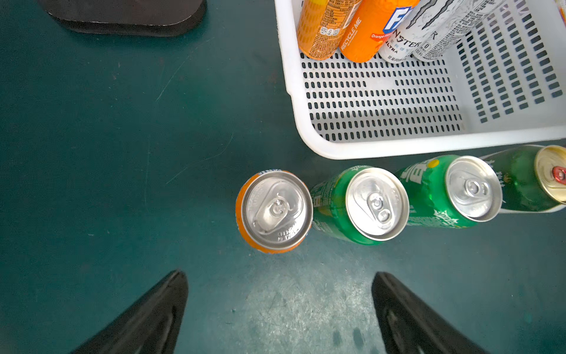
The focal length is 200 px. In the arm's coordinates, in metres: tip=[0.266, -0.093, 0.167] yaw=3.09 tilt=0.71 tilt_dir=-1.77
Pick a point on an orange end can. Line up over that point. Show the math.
Orange end can: pixel (274, 202)
Spot straight below the gripper: (264, 245)
Offset right in the picture ≈ 0.001 m
Offset up in the picture ≈ 0.040 m
Picture right, in the arm's axes = (cos(yaw), sin(yaw)) = (cos(3.09), sin(3.09)) = (-0.999, 0.052)
Picture up, in the arm's axes = (-sin(yaw), cos(yaw)) = (-0.052, -0.999)
Move = offset right · picture right + offset up · picture up = 0.001 · (-0.999, 0.052) + 0.040 · (-0.052, -0.999) = (-0.003, -0.040) m
Goal = tip + move = (0.266, -0.093) + (-0.003, -0.040) = (0.263, -0.133) m
Distance to move = √((-0.003)² + (-0.040)²) = 0.040 m
Lined up before the move (within 0.02 m)? 0.040 ≥ 0.02, so no
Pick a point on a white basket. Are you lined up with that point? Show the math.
White basket: pixel (484, 97)
Spot straight below the gripper: (264, 245)
Offset right in the picture ≈ 0.321 m
Offset up in the picture ≈ 0.194 m
Picture right, in the arm's axes = (cos(yaw), sin(yaw)) = (cos(3.09), sin(3.09)) = (-0.999, 0.052)
Picture up, in the arm's axes = (-sin(yaw), cos(yaw)) = (-0.052, -0.999)
Move = offset right · picture right + offset up · picture up = 0.321 · (-0.999, 0.052) + 0.194 · (-0.052, -0.999) = (-0.331, -0.177) m
Goal = tip + move = (0.266, -0.093) + (-0.331, -0.177) = (-0.065, -0.270) m
Distance to move = √((-0.331)² + (-0.177)²) = 0.375 m
Lined up (within 0.02 m)? 0.375 ≥ 0.02, so no
